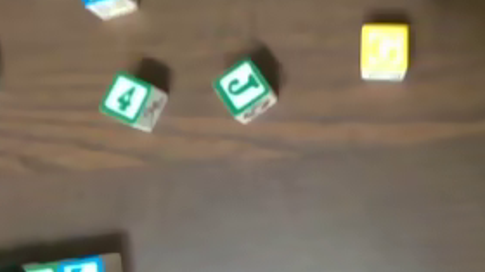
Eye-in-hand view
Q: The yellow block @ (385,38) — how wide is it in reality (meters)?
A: 0.029 m
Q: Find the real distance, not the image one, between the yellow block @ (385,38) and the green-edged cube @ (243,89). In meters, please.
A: 0.100 m
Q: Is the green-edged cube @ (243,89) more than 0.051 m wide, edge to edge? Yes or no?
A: no
